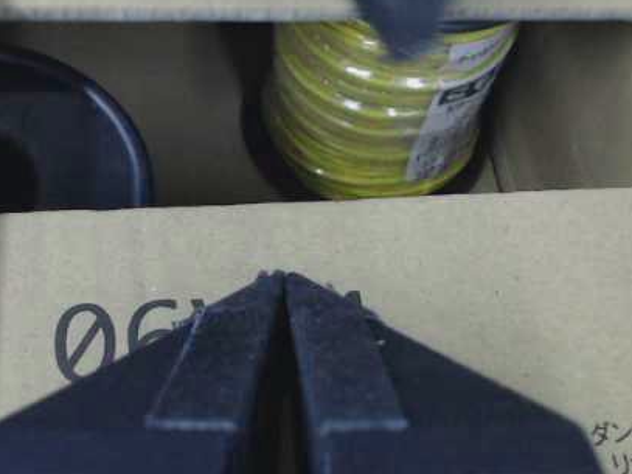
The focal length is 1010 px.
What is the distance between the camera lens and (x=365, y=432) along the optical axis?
9.8 cm

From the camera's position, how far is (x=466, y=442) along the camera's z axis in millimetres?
92

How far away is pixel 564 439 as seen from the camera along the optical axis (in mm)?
92

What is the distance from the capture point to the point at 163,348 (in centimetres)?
12.1

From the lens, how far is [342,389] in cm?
10.9

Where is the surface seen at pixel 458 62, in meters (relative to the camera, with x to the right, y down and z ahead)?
(0.047, -0.057, 0.334)

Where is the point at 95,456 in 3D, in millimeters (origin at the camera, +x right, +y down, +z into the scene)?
(-20, 20, 89)

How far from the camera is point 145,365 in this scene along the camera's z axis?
115 mm

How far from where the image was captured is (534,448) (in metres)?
0.090

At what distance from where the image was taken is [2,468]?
8.7 cm

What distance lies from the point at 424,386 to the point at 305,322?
29mm

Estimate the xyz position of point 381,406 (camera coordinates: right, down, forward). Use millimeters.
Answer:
(7, 17, 102)

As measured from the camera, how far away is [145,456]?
0.300 feet
